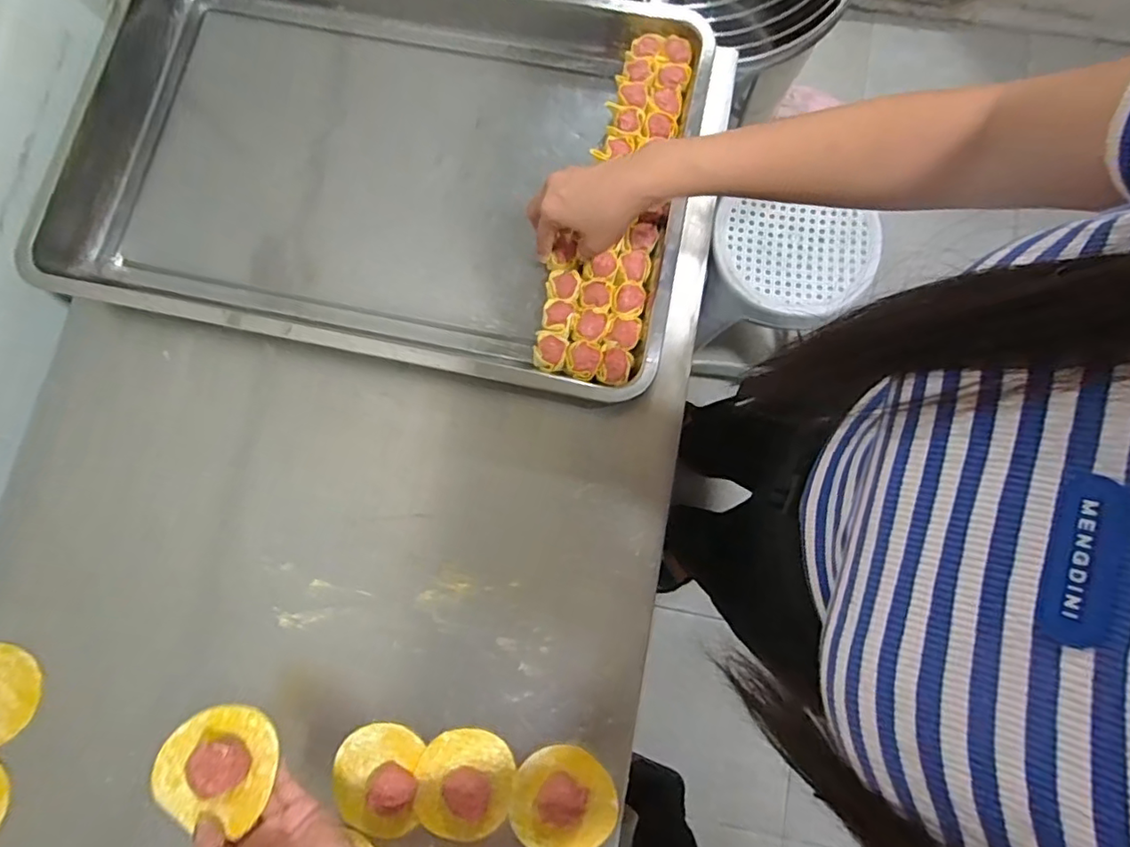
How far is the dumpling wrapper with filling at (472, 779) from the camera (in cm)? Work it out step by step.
Edges: (465, 728), (465, 844)
Real span ~ 9.5 cm
Span in pixels = 844 - 728 = 116 px
Focal length ~ 570 px
Distance = focal length * real span / span in pixels = 570 * 9.5 / 116 = 46.7 cm
